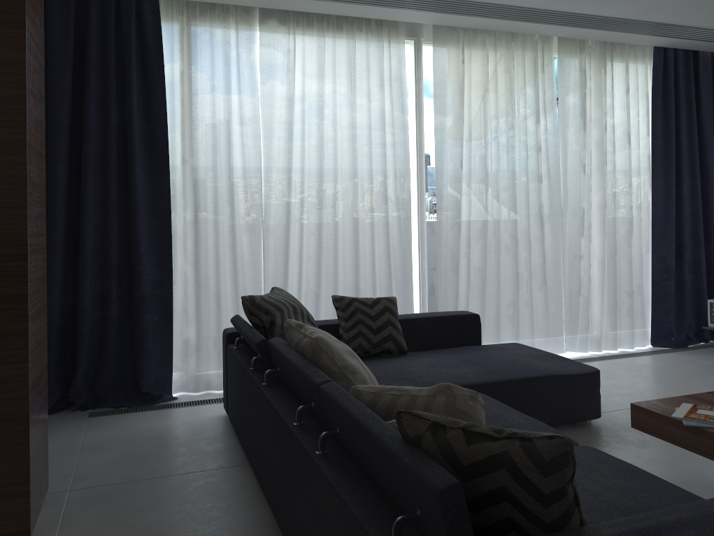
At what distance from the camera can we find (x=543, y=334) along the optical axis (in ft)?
16.2

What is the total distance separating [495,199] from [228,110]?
2108mm

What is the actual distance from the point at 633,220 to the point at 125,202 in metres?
4.04

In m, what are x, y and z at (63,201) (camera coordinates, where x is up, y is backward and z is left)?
(0.40, -3.69, 1.76)

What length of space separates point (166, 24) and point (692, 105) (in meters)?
4.38

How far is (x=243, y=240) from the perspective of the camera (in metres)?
4.19

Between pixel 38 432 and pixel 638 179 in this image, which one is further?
pixel 638 179

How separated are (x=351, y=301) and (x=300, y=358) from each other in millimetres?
1440

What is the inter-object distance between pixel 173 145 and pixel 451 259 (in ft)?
7.03

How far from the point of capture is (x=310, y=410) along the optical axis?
2.09 m

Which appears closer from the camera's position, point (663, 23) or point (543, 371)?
point (543, 371)

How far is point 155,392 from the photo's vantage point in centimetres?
396

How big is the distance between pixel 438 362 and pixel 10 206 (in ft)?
7.16

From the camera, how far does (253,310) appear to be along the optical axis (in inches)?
123

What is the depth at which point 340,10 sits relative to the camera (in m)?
4.07

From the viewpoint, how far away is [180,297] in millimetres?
4089

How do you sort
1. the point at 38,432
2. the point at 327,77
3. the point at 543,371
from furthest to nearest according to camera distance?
1. the point at 327,77
2. the point at 543,371
3. the point at 38,432

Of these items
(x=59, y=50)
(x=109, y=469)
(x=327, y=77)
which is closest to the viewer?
(x=109, y=469)

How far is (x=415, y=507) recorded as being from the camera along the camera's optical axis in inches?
52.6

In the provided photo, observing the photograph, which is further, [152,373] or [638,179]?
[638,179]

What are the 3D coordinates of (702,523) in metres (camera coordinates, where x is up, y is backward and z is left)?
(-0.49, -1.23, -0.66)

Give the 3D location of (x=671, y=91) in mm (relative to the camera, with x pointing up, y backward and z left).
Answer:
(1508, -5176, -2694)

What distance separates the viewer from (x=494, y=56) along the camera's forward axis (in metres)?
4.65
